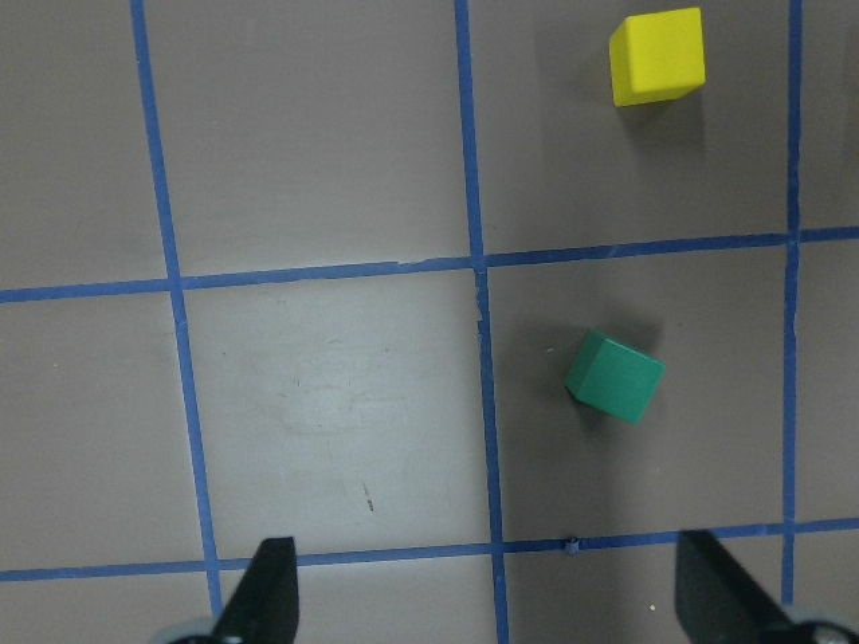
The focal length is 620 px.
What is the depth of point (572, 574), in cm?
52.5
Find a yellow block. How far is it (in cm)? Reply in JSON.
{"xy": [654, 47], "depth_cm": 41.4}
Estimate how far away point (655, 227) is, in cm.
48.0
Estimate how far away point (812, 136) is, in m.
0.468
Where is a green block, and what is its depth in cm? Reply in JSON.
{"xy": [612, 376], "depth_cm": 44.5}
